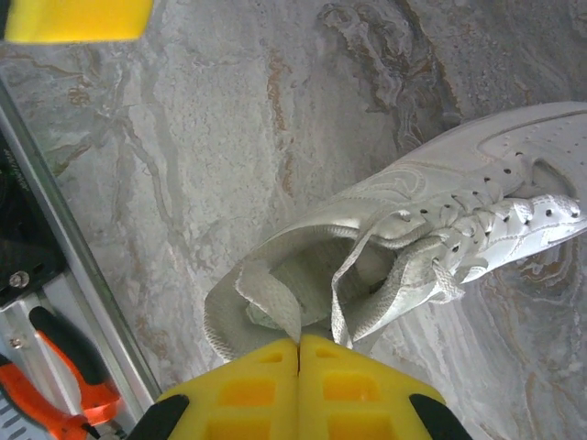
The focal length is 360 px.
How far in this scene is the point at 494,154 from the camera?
0.210 metres

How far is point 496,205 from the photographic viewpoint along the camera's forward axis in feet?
0.590

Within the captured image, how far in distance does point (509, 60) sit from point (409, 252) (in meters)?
0.207

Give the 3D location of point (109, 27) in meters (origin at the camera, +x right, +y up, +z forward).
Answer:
(-0.049, 0.051, 0.093)

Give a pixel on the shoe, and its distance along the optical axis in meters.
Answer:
(413, 238), 0.163 meters

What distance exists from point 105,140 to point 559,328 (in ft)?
1.250

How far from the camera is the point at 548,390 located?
0.792 ft

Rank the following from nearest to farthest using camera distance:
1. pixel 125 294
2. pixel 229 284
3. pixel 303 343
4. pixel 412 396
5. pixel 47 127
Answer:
1. pixel 412 396
2. pixel 303 343
3. pixel 229 284
4. pixel 125 294
5. pixel 47 127

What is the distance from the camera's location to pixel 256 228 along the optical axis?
0.924 feet

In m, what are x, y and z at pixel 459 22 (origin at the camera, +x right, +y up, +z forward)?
(0.130, 0.156, 0.280)

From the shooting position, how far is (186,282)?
0.284 m

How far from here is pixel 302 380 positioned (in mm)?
69

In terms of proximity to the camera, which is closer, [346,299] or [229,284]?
[229,284]

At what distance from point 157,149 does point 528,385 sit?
0.331 metres

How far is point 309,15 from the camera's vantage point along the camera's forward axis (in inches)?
11.70

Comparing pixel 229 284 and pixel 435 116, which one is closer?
pixel 229 284

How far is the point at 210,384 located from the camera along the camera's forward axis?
68mm

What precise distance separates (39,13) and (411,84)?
0.842ft

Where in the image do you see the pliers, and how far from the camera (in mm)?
[95,396], 267 mm
